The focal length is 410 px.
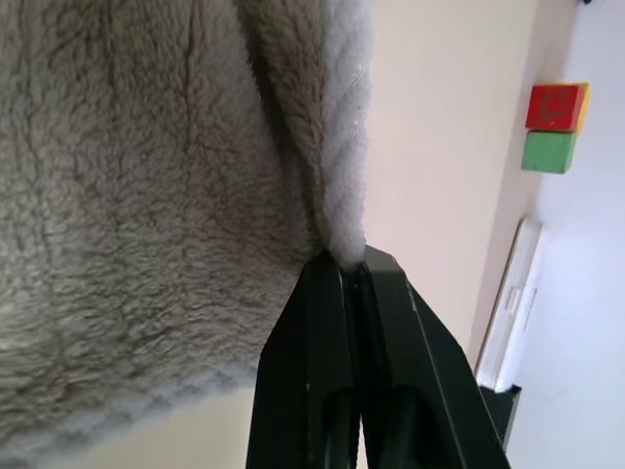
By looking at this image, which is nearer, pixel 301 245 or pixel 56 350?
pixel 56 350

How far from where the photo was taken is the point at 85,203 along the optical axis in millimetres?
66

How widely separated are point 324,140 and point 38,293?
0.181 feet

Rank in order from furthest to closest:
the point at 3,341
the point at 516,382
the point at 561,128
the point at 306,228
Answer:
the point at 516,382
the point at 561,128
the point at 306,228
the point at 3,341

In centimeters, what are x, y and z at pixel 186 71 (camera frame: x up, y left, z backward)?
(2.8, 2.2, -7.0)

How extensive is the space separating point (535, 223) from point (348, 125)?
0.473 m

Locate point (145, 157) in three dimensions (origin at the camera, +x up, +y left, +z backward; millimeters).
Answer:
(13, 29, -70)

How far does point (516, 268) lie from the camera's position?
45.6 centimetres

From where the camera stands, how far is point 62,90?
0.061m

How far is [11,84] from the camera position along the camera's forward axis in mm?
58

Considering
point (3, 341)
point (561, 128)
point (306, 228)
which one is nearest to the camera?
point (3, 341)

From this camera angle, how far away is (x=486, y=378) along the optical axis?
459 millimetres

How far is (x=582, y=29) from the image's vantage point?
1.613 feet

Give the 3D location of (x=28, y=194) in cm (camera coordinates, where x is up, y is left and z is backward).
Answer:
(0.6, 4.3, -6.1)

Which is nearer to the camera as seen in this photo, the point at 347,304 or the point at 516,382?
the point at 347,304

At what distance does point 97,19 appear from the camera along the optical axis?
61 millimetres

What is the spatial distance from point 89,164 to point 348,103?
4.6 cm

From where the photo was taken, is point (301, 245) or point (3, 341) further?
point (301, 245)

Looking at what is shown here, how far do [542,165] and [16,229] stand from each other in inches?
18.13

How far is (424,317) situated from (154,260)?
0.049 m

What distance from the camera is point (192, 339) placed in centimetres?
8.4

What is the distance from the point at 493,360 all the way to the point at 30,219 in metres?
0.484

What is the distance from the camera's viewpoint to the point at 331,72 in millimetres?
73
